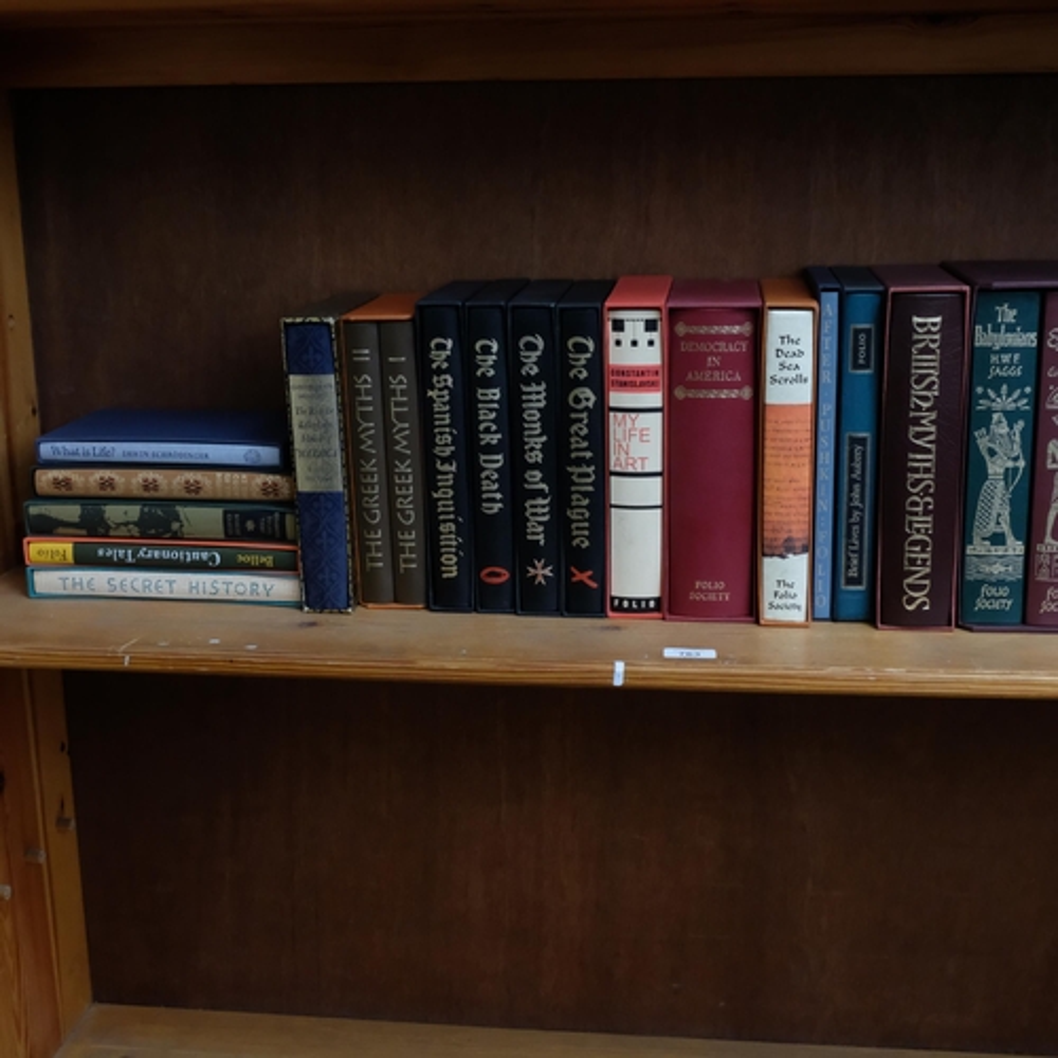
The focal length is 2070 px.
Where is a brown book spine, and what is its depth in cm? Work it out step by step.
Pixel: (788, 453)
Edge pixels: (783, 623), (788, 284)
Size in pixels = sqrt((788 - 783)**2 + (623 - 284)**2) = 339 px
True size ~ 24.6 cm
Distance = focal length * true size / size in pixels = 2070 * 24.6 / 339 = 150.2 cm
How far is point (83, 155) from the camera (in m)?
1.699
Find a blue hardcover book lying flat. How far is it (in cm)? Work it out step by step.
Pixel: (170, 439)
Edge pixels: (37, 441), (286, 436)
Size in pixels = sqrt((286 - 37)**2 + (441 - 436)**2) = 249 px
True size ~ 19.4 cm
Distance = focal length * true size / size in pixels = 2070 * 19.4 / 249 = 161.3 cm
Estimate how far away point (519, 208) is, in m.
1.670
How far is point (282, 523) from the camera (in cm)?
158.7
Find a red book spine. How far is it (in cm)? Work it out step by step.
Pixel: (712, 464)
Edge pixels: (709, 618), (712, 309)
Size in pixels = sqrt((712 - 709)**2 + (618 - 309)**2) = 309 px
True size ~ 22.7 cm
Distance = focal length * true size / size in pixels = 2070 * 22.7 / 309 = 152.1 cm
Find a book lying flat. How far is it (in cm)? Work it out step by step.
Pixel: (161, 585)
Edge pixels: (26, 580), (299, 589)
Size in pixels = sqrt((299 - 26)**2 + (589 - 580)**2) = 273 px
True size ~ 21.2 cm
Distance = focal length * true size / size in pixels = 2070 * 21.2 / 273 = 160.7 cm
